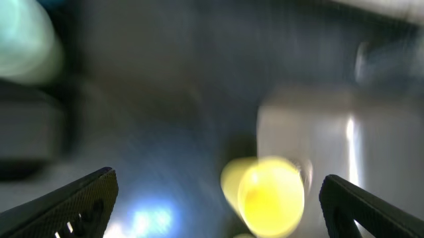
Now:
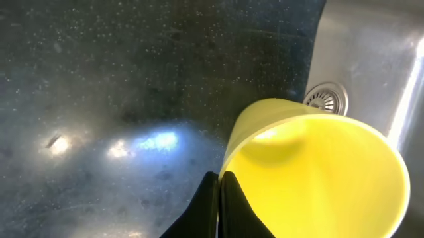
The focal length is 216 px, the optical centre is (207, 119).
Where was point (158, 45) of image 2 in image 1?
[177, 148]
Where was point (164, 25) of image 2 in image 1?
[180, 138]
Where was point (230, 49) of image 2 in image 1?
[213, 147]
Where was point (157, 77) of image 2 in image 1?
[176, 163]
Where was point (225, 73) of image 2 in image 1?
[212, 159]
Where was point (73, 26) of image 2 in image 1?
[139, 141]
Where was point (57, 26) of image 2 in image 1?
[132, 142]
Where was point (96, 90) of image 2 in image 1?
[146, 172]
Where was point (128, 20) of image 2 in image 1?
[164, 137]
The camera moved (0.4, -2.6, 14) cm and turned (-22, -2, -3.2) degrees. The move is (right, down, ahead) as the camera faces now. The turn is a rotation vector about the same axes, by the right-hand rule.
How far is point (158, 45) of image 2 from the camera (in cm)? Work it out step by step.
In image 1: (177, 148)
Lens distortion: small
With the camera's turn undone = (177, 148) rotated by (22, 2, 3.2) degrees = (185, 62)
Shift in x = 185 - 158 = 27 px
Pixels from centre = 185 - 207 = -22 px
Depth = (focal length * move right - pixels from centre * move ahead) / shift = (216 * 0.4 - (-22) * 14) / 27 = (86.4 - (-308)) / 27 = 394.4 / 27 = 14.6 cm
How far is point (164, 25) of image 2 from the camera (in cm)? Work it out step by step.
In image 1: (180, 138)
Lens distortion: small
With the camera's turn undone = (180, 138) rotated by (22, 2, 3.2) degrees = (188, 52)
Shift in y = 52 - 25 = 27 px
Pixels from centre = 52 - 119 = -67 px
Depth = (focal length * move down - pixels from centre * move ahead) / shift = (216 * (-2.6) - (-67) * 14) / 27 = (-561.6 - (-938)) / 27 = 376.4 / 27 = 13.9 cm
